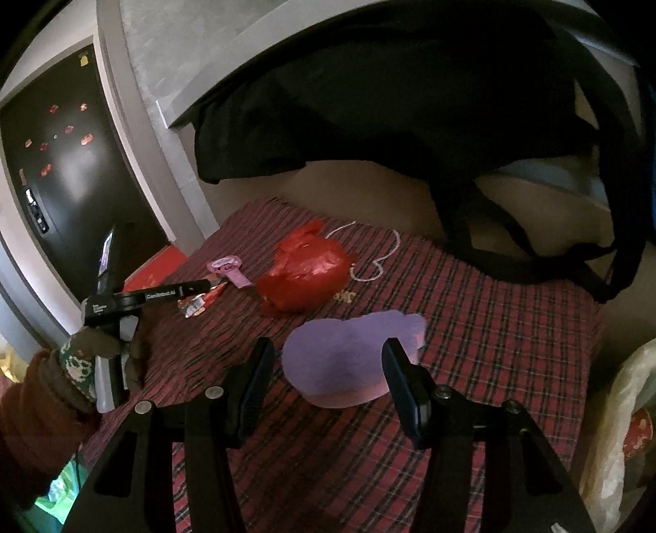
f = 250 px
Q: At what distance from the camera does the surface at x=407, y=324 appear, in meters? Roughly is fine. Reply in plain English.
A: Looking through the camera, the surface at x=407, y=324 is about 0.17 m away.
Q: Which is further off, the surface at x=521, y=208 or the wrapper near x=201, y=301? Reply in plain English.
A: Of the surface at x=521, y=208 and the wrapper near x=201, y=301, the more distant from the viewpoint is the wrapper near x=201, y=301.
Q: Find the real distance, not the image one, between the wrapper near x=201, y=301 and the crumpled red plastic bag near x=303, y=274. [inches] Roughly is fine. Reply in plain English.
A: The wrapper near x=201, y=301 and the crumpled red plastic bag near x=303, y=274 sit about 7 in from each other.
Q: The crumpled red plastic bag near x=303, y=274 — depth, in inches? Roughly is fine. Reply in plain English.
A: The estimated depth of the crumpled red plastic bag near x=303, y=274 from the camera is 8 in.
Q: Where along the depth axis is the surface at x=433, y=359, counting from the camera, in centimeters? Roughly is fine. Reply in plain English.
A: The surface at x=433, y=359 sits 18 cm from the camera.
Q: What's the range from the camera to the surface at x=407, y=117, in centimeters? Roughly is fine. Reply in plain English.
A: From where the picture was taken, the surface at x=407, y=117 is about 18 cm away.
